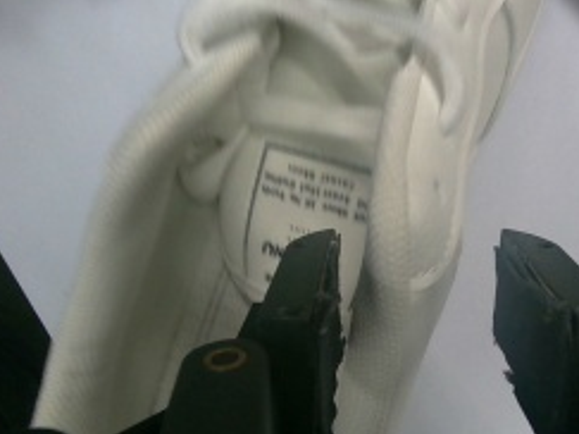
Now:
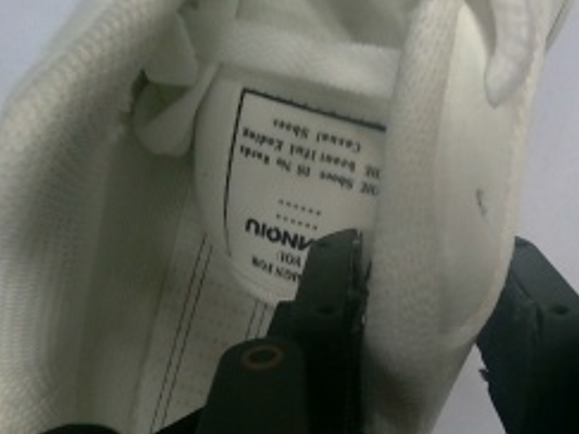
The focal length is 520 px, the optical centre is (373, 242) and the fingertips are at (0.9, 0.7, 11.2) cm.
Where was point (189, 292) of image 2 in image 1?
[205, 317]
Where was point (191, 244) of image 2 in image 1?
[210, 275]
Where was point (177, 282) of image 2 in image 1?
[196, 308]
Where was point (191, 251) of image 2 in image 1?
[210, 281]
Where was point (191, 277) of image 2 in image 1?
[208, 304]
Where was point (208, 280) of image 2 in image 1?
[223, 306]
